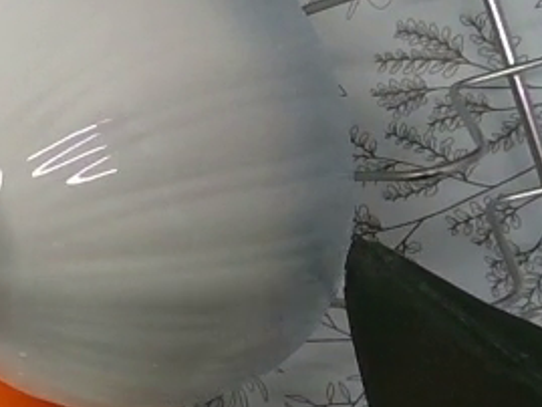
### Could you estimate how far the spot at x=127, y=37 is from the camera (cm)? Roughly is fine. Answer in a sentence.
From where the picture was taken, the spot at x=127, y=37 is about 13 cm away.

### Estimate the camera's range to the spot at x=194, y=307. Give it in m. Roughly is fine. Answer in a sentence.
Looking through the camera, the spot at x=194, y=307 is about 0.14 m away.

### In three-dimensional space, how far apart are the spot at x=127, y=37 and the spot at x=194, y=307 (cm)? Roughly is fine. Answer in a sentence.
The distance from the spot at x=127, y=37 to the spot at x=194, y=307 is 5 cm.

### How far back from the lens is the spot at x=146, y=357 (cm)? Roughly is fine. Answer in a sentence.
Along the camera's viewing axis, the spot at x=146, y=357 is 15 cm out.

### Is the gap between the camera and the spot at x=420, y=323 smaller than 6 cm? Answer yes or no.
No.

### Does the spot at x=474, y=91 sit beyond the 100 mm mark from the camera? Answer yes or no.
Yes.

